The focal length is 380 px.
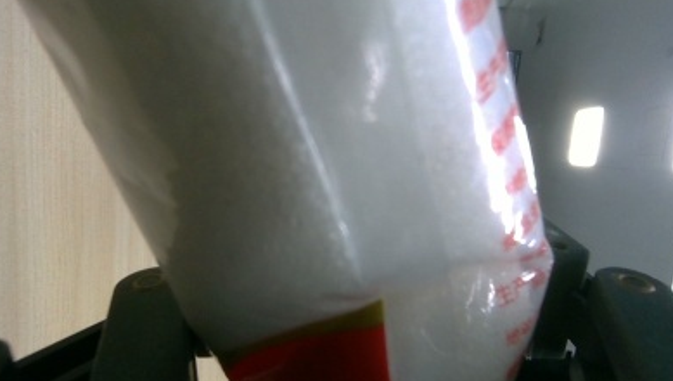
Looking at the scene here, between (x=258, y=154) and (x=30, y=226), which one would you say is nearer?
(x=258, y=154)

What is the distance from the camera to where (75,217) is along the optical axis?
0.189 meters

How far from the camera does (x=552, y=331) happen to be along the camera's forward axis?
79 mm

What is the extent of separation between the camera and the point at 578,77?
1786 millimetres

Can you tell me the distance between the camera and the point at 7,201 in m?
0.156

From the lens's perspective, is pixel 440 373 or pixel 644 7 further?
pixel 644 7

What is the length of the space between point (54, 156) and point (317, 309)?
0.574ft

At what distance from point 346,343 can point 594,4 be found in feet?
7.359

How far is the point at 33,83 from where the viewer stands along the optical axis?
16.1 centimetres

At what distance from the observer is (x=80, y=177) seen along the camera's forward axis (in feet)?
0.621

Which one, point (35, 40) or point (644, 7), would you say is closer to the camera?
point (35, 40)

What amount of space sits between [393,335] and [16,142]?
0.178 meters

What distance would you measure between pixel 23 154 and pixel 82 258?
0.063m

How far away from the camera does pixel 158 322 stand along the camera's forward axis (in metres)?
0.065

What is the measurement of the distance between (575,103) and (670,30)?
41.5 cm

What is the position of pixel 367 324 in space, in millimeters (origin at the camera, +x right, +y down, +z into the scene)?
(5, 23, 64)

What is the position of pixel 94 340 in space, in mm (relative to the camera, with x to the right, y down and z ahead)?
(-47, 29, 72)

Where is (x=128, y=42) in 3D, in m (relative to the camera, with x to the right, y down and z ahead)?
(-0.027, -0.019, 0.047)

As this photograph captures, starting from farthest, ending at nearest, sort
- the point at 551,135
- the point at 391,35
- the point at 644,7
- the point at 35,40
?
1. the point at 551,135
2. the point at 644,7
3. the point at 35,40
4. the point at 391,35

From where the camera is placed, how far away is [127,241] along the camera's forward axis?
0.227 m

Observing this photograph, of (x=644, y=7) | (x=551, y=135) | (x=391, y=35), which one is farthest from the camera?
(x=551, y=135)

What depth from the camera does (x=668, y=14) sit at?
148.3 centimetres
